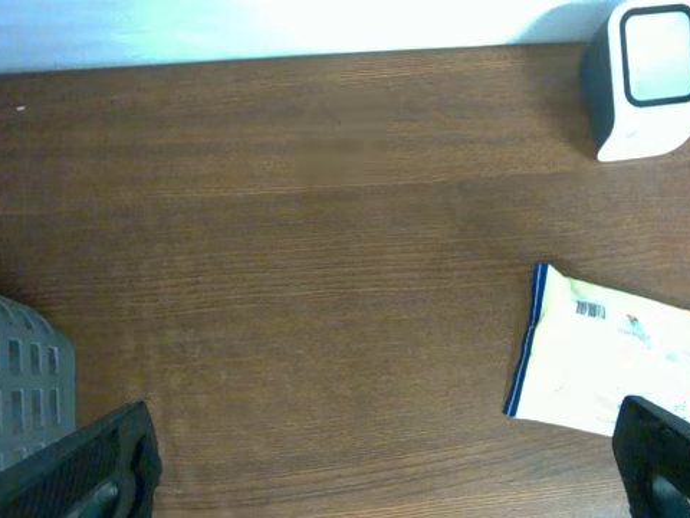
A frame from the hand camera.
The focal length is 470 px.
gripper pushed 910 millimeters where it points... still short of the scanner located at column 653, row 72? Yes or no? No
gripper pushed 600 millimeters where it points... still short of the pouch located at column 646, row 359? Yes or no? No
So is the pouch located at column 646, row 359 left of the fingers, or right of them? Hmm, right.
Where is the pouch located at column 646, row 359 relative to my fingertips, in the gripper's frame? In the gripper's own frame, the offset from the fingertips to the pouch located at column 646, row 359 is 233 millimeters to the right, 193 millimeters down and 268 millimeters forward.
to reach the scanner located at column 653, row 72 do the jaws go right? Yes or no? Yes
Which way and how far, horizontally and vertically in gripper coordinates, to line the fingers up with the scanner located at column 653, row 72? Move the gripper 231 millimeters to the right and 41 millimeters up.
